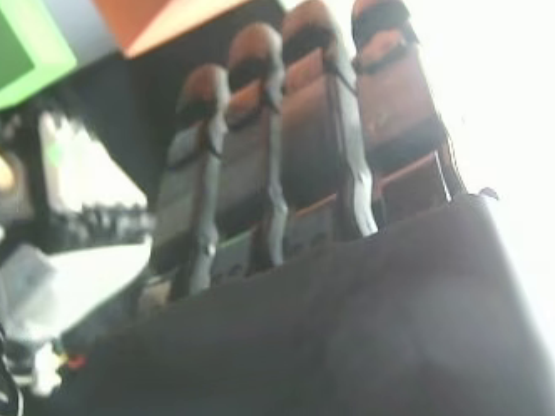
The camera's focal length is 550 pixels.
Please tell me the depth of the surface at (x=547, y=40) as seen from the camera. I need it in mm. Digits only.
625
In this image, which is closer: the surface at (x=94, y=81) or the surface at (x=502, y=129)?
surface at (x=502, y=129)
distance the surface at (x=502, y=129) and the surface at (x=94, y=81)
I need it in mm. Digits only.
640
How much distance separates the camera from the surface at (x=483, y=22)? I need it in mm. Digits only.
628
